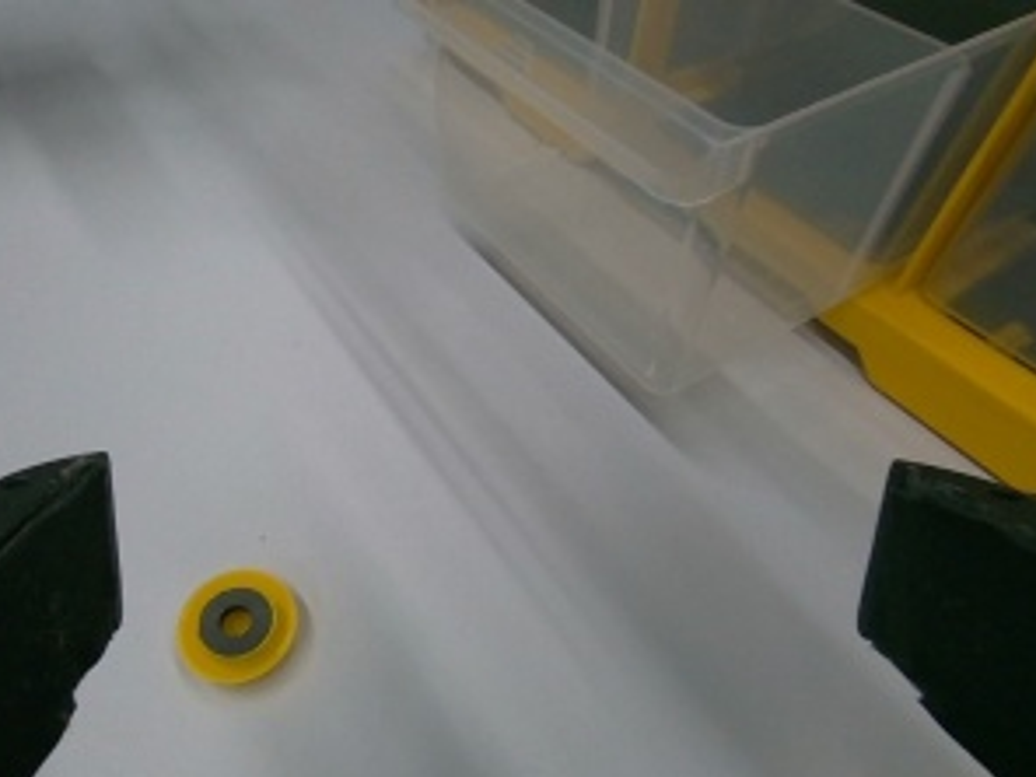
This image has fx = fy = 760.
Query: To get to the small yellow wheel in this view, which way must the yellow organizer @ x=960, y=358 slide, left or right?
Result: left
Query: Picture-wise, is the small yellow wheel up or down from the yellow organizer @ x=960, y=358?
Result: down
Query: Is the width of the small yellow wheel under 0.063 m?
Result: yep
